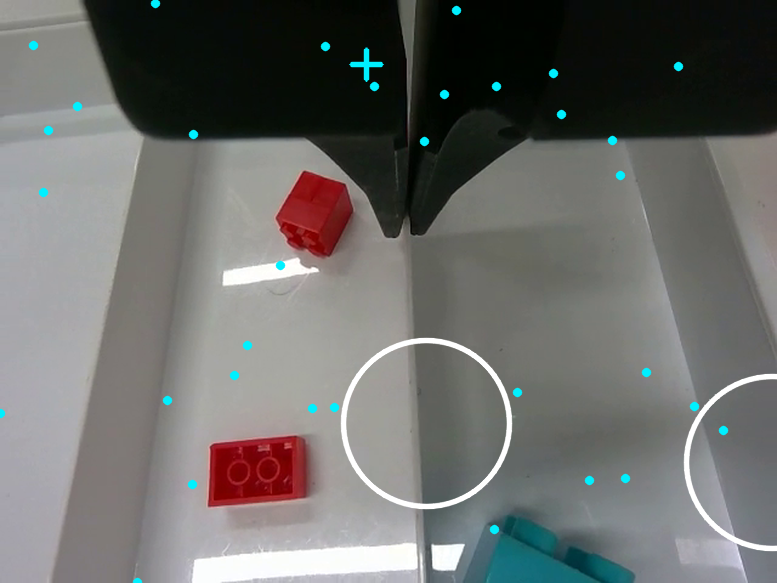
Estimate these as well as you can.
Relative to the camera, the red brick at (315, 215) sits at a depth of 0.150 m.
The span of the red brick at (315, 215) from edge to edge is 0.022 m.
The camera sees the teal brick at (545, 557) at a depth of 0.092 m.
